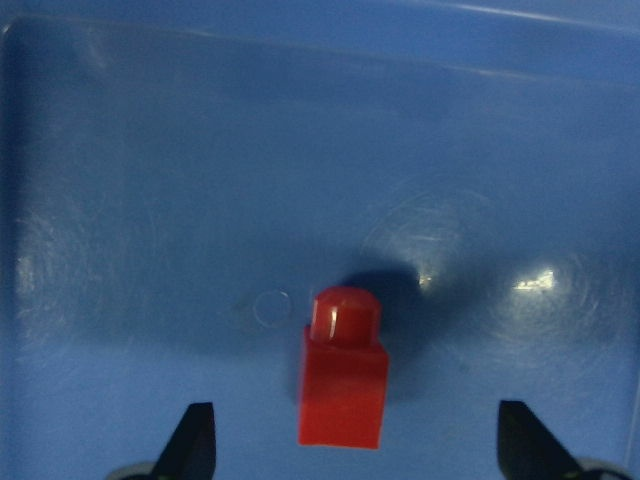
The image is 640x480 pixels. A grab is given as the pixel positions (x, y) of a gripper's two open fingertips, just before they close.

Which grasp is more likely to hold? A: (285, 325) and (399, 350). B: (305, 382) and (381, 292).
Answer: A

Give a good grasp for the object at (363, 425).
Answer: [[273, 348], [402, 359]]

